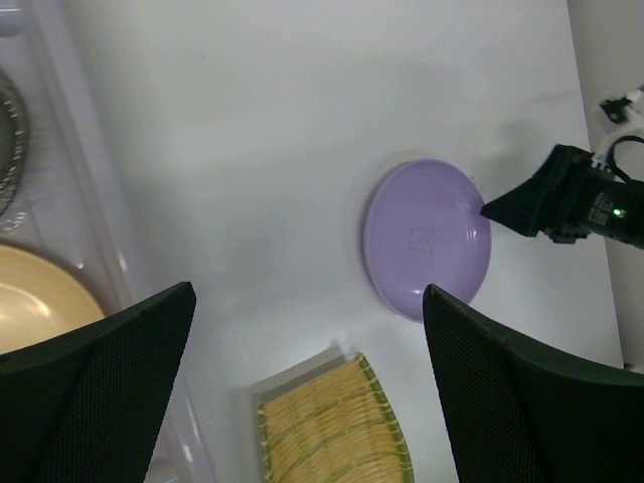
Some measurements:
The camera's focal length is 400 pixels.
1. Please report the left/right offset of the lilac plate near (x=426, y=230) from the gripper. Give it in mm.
From here, 137 millimeters to the right.
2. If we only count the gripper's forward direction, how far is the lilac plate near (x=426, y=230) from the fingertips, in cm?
Around 25.5 centimeters forward.
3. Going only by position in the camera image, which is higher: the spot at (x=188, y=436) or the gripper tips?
The gripper tips are higher in the camera image.
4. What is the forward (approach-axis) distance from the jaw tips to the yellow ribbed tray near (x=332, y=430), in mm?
I'd say 36 millimeters.
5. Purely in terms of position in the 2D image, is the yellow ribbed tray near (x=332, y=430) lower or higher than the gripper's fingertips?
In the 2D image, the yellow ribbed tray near (x=332, y=430) appears lower than the gripper's fingertips.
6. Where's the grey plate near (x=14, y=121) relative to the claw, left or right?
Going by the photo, left.
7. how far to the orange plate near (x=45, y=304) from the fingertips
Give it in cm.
26.4 centimeters away.
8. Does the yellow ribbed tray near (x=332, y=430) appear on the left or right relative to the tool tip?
Hmm, right.
